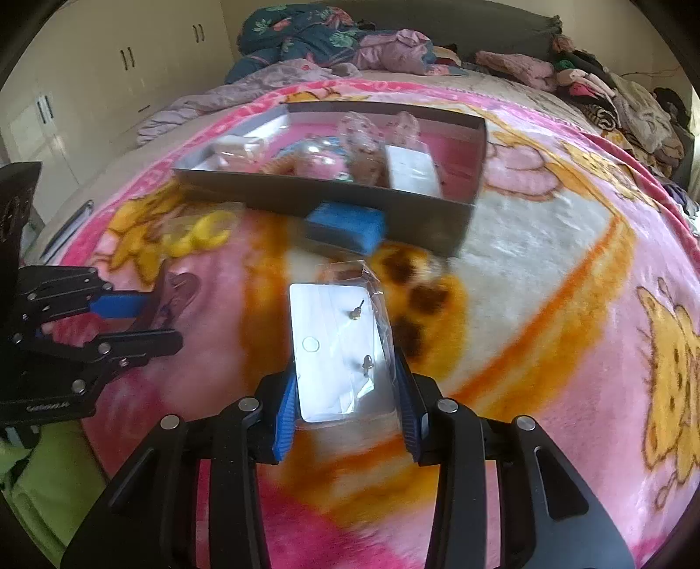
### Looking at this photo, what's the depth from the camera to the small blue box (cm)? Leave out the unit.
14.8

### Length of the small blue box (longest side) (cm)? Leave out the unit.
4.8

